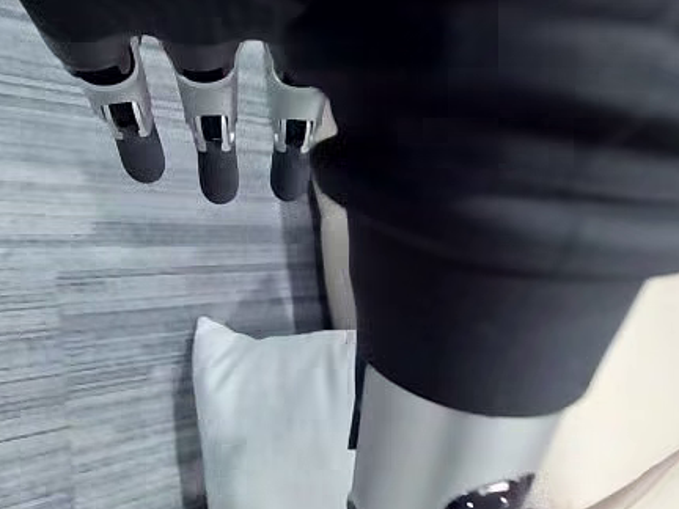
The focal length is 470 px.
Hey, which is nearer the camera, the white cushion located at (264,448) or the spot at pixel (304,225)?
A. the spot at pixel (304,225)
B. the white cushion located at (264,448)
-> B
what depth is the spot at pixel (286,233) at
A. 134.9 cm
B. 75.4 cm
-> B
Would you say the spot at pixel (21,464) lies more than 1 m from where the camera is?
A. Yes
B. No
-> B
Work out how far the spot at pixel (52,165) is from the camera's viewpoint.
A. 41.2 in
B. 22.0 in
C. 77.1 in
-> B
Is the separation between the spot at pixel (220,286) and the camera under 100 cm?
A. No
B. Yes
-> B
